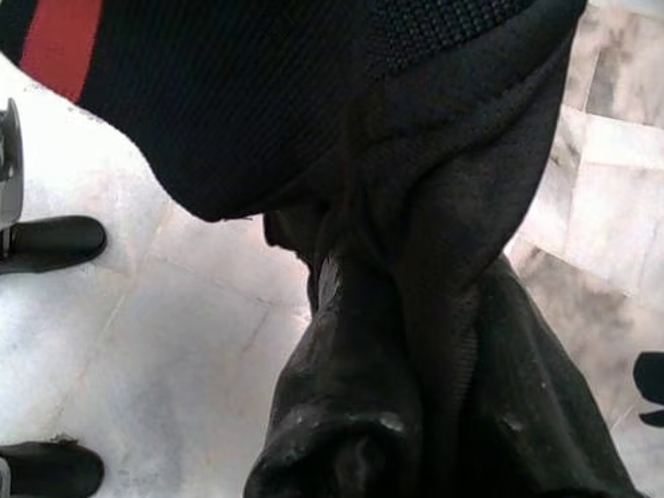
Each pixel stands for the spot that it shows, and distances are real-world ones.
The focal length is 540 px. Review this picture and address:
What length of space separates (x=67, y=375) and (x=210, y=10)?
0.689 m

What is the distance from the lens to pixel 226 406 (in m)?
0.693

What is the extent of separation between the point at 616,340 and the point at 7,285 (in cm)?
90.7

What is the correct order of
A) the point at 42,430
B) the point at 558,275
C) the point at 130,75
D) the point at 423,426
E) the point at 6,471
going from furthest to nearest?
the point at 558,275 > the point at 42,430 > the point at 6,471 > the point at 130,75 > the point at 423,426

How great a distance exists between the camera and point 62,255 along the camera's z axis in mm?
681

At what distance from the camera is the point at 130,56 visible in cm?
8.2

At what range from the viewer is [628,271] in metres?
0.920

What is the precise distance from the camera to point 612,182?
3.166ft

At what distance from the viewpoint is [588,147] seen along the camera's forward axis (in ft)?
3.193

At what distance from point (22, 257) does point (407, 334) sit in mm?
709

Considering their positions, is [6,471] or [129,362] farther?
[129,362]

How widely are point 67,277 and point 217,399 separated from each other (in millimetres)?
243

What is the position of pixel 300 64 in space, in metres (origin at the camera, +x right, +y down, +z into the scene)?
(-0.004, -0.023, 0.069)

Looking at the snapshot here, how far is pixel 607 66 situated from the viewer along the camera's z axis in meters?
1.045

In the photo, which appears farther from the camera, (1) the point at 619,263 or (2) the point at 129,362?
(1) the point at 619,263

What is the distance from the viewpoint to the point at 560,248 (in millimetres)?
900

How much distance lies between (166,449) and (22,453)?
0.152m

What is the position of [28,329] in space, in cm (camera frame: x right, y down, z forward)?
(-36.5, 9.8, 66.7)

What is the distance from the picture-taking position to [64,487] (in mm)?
600

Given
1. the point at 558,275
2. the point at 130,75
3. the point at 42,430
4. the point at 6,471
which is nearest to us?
the point at 130,75

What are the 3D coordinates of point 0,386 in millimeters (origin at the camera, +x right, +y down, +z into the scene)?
(-385, 160, 643)

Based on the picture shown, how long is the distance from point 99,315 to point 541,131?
0.713 meters

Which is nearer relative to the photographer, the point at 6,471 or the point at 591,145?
the point at 6,471
